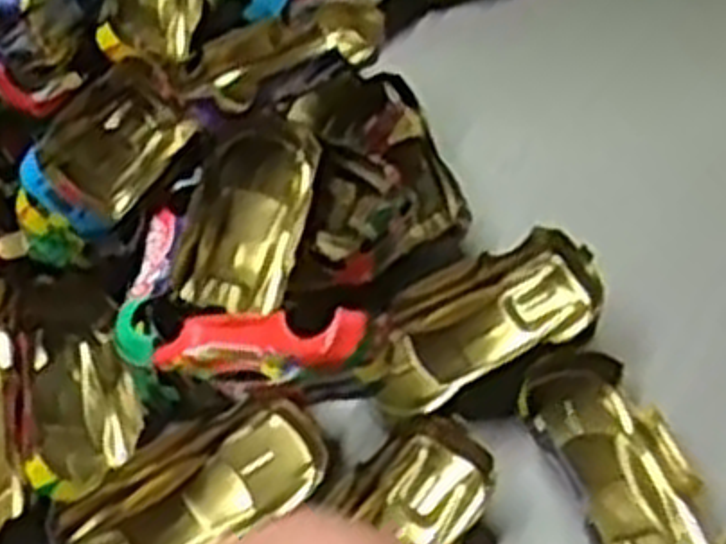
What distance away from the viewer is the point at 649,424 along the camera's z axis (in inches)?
13.71

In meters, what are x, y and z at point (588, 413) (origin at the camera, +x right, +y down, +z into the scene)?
(0.056, 0.035, 0.355)

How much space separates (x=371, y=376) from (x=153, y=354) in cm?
5.2

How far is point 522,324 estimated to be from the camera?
0.364 meters

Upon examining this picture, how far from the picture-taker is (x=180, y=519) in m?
0.321

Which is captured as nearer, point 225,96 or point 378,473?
point 378,473

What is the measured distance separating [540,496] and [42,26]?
0.187 m

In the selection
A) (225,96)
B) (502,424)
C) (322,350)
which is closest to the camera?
(322,350)

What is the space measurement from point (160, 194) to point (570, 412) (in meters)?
0.118

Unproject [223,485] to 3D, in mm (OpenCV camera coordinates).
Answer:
(-32, 50, 323)

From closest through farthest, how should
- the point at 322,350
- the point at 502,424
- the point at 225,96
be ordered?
the point at 322,350, the point at 502,424, the point at 225,96

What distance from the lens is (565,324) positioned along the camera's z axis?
36.1 centimetres

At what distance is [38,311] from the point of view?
14.11 inches

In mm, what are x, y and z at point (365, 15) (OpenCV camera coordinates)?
(1, -72, 395)

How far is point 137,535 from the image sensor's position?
316mm

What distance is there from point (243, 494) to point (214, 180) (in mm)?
92

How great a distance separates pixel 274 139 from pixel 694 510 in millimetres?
143

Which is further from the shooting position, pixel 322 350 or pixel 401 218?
pixel 401 218

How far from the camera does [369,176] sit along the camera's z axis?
37.2cm

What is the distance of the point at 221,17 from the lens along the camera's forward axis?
0.408 m

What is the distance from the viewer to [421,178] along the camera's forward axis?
40.3cm

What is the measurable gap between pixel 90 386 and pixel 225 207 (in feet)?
0.196
